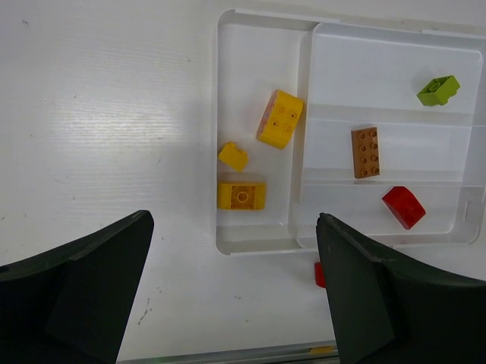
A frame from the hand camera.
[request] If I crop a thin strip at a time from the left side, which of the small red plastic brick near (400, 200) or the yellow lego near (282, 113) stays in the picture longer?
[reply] the small red plastic brick
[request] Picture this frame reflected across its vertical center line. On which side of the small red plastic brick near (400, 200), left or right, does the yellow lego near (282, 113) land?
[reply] right
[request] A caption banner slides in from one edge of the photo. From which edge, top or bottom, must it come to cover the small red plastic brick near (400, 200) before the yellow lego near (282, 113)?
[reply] bottom
